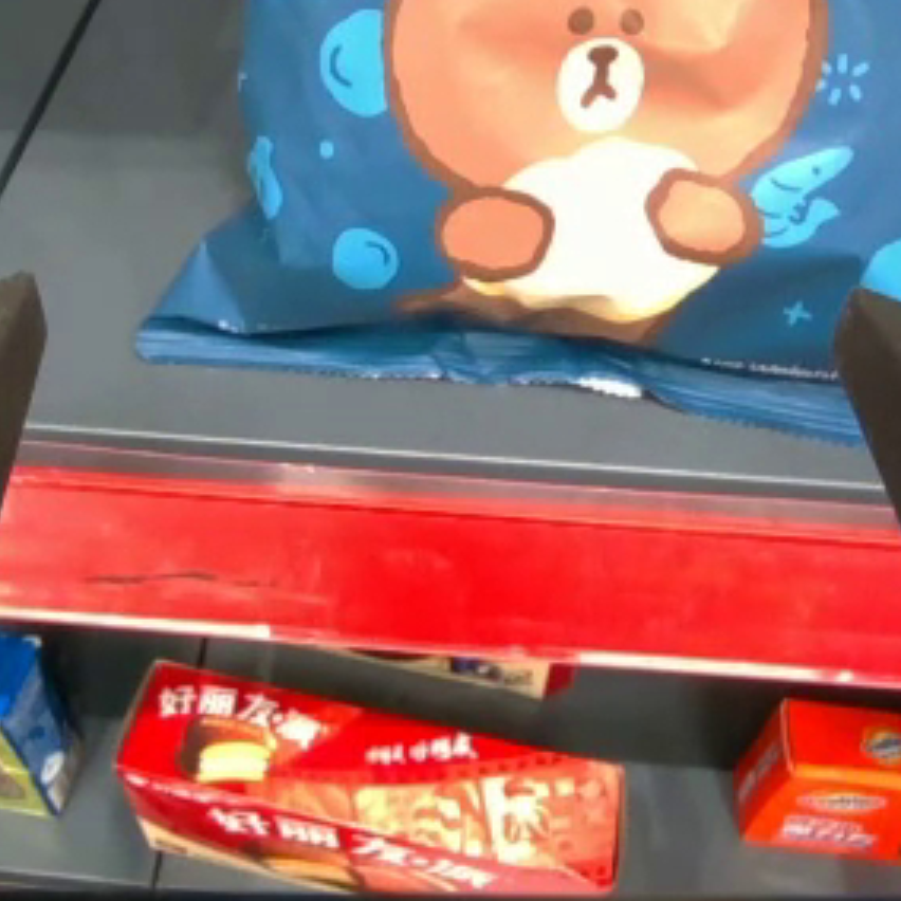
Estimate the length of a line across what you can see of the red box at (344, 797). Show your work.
Physical size ~ 21.9 cm
Edge pixels: (120, 746), (615, 860)
Size in pixels = sqrt((615 - 120)**2 + (860 - 746)**2) = 508 px
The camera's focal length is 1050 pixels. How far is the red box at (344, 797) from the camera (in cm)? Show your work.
Distance = focal length * physical size / size in pixels = 1050 * 21.9 / 508 = 45.3 cm
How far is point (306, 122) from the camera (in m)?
0.192
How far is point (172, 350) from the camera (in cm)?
23.6
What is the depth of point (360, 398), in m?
0.228
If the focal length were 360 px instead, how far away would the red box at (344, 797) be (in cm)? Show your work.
Distance = focal length * physical size / size in pixels = 360 * 21.9 / 508 = 15.5 cm
